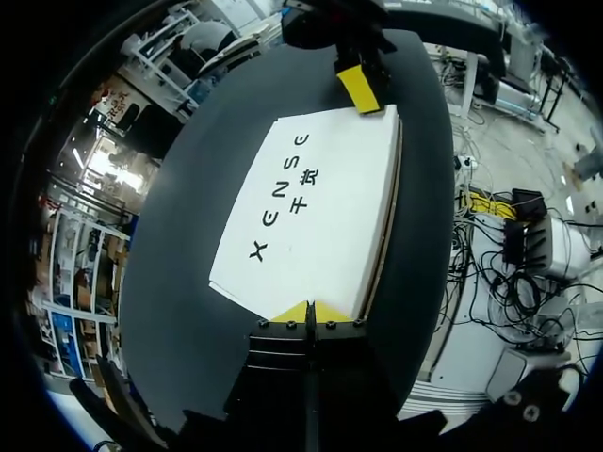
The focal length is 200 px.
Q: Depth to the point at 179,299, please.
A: 25.4 centimeters.
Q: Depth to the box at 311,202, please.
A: 14.2 centimeters.
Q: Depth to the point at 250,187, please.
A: 17.9 centimeters.
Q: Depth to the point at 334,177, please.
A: 14.0 centimeters.
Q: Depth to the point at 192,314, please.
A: 23.3 centimeters.
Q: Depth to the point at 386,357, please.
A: 13.5 centimeters.
